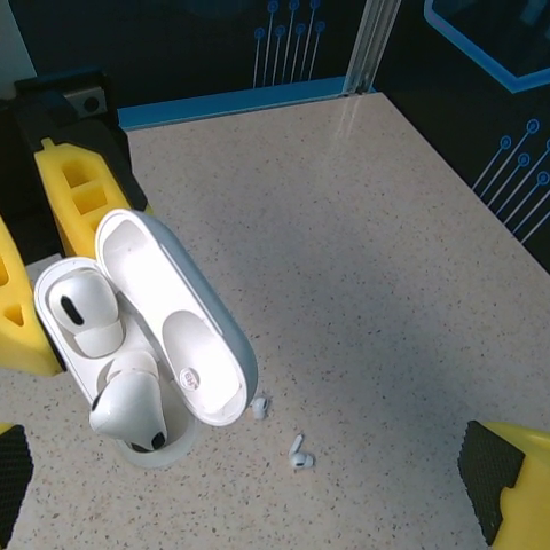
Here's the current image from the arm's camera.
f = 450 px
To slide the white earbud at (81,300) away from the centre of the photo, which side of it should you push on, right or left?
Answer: right
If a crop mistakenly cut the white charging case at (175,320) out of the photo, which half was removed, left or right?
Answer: left
